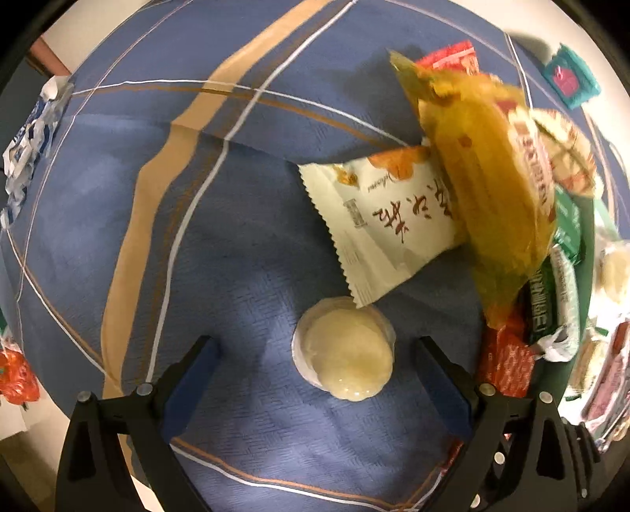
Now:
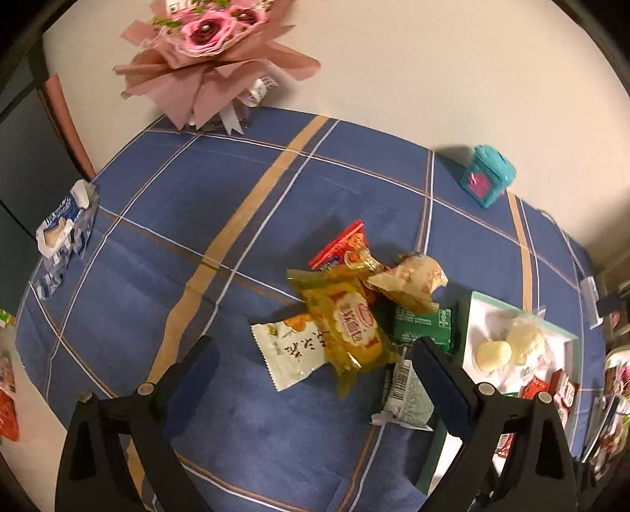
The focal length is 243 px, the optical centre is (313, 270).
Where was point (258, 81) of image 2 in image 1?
out of view
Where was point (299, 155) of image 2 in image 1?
out of view
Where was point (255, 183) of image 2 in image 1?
[287, 8]
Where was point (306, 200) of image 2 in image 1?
[367, 22]
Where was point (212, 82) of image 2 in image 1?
out of view
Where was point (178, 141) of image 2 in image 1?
[179, 5]
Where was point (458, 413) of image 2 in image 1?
on the gripper
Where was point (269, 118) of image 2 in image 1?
out of view
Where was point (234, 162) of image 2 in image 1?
out of view
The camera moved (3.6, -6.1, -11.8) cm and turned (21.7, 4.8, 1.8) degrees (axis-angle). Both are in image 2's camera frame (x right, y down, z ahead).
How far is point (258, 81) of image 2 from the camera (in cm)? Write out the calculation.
In image 1: out of view, so can't triangulate
Depth ≈ 27.0 cm
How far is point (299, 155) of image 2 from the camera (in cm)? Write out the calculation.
In image 1: out of view, so can't triangulate
Depth ≈ 35.2 cm
